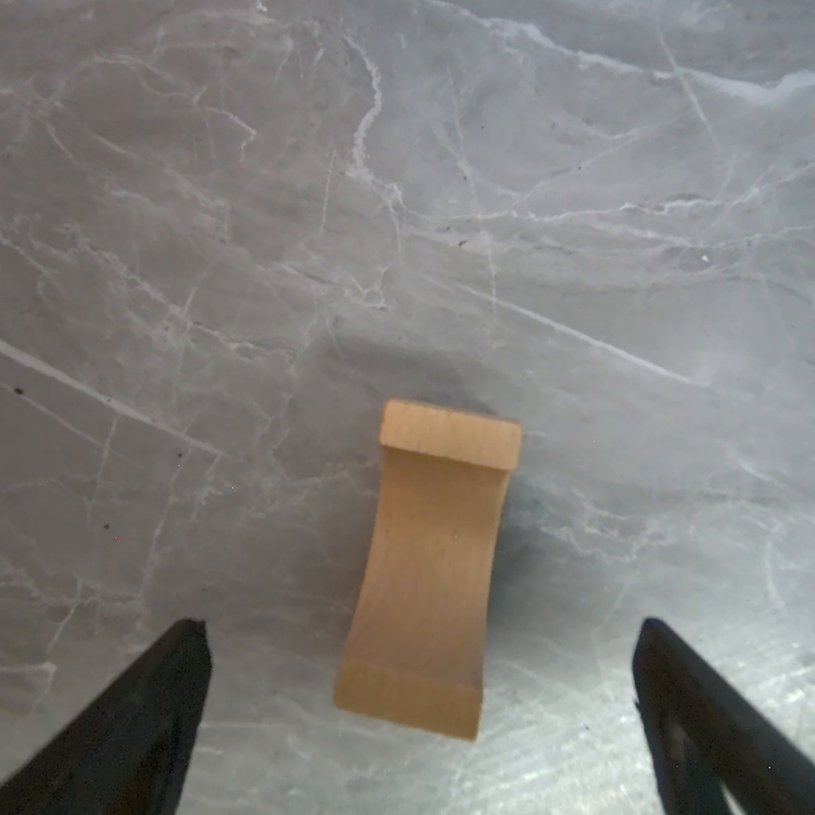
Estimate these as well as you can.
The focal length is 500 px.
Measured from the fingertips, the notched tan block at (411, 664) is 0.9 cm away.
